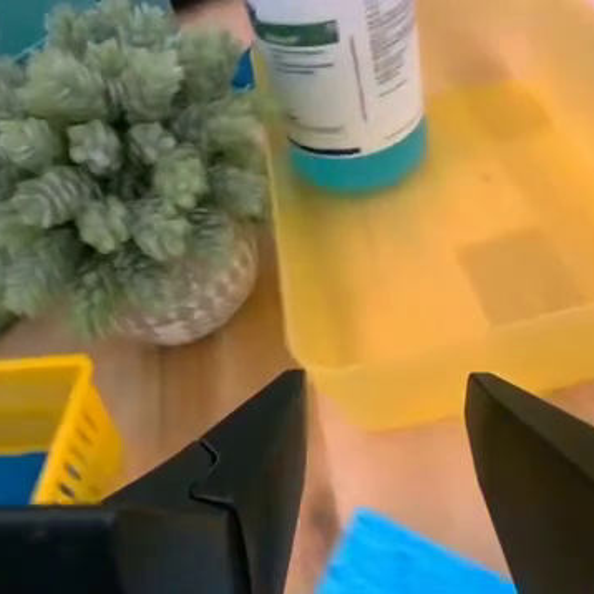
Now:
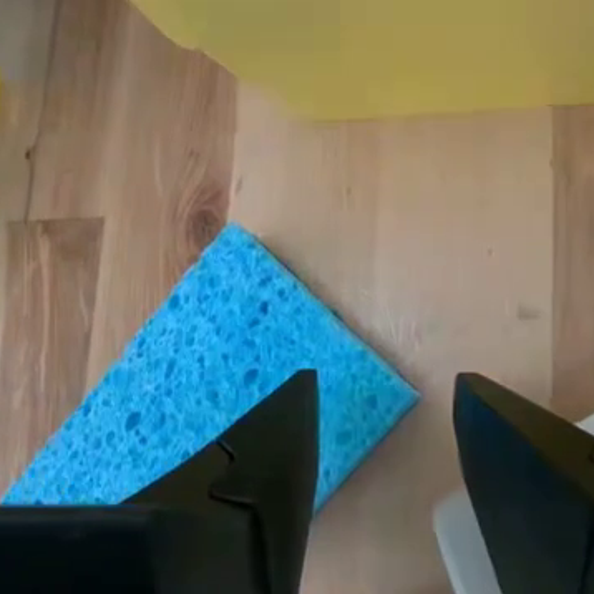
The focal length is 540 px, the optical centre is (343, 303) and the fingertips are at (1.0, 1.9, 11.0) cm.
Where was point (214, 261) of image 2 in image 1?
[357, 535]
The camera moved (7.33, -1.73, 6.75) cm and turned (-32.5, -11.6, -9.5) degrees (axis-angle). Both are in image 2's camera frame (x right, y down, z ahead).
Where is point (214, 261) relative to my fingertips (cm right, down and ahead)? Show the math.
In image 1: (357, 535)
Lens distortion: small
Without the rotation = (357, 535) rotated by (32.5, 11.6, 9.5) degrees = (454, 225)
Parallax in x = 454 − 214 = 240 px
Pixels from centre = 454 − 343 = 111 px
Depth = (focal length × move right − pixels from centre × move ahead) ÷ parallax = (540 × 7.33 − 111 × 6.75) ÷ 240 = (3958.2 − 749.25) ÷ 240 = 3208.95 ÷ 240 = 13.4 cm
Right of the camera = (x − centre x) × depth ÷ focal length = (214 − 343) × 13.4 ÷ 540 = -3.2 cm
Down from the camera = (y − centre y) × depth ÷ focal length = (261 − 303) × 13.4 ÷ 540 = -1.0 cm
Offset = (right, down, depth) − fingertips = (-3.2, -1.0, 13.4) − (1.0, 1.9, 11.0) = (-4.2, -2.9, 2.4) cm
Between the fingers? no
